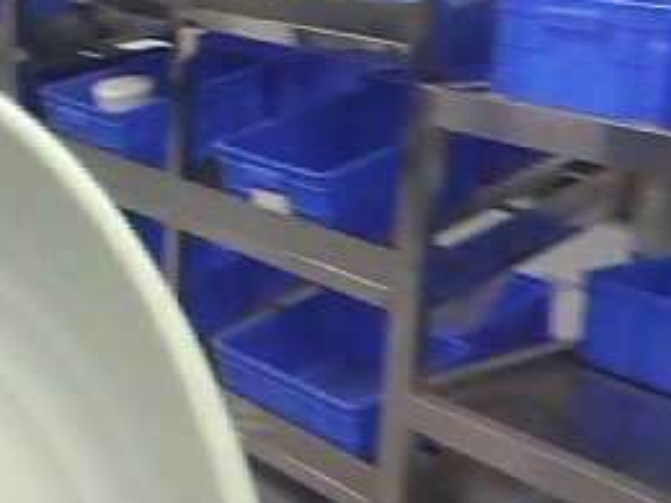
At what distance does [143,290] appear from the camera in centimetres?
14.2

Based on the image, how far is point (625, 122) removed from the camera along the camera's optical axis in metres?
1.72

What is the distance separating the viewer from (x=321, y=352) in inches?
104.74

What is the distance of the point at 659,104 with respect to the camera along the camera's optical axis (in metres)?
1.72

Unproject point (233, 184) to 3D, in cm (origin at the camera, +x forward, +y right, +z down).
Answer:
(234.2, -18.7, -12.3)

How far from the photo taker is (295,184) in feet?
7.22

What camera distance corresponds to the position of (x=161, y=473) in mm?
144

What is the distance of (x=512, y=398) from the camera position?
2.15 m

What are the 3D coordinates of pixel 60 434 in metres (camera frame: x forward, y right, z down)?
(0.159, -0.035, 0.023)

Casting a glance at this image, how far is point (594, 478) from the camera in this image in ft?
6.22

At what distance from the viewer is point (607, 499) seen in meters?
1.88

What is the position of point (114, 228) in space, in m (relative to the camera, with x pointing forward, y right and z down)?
(0.146, -0.025, -0.003)
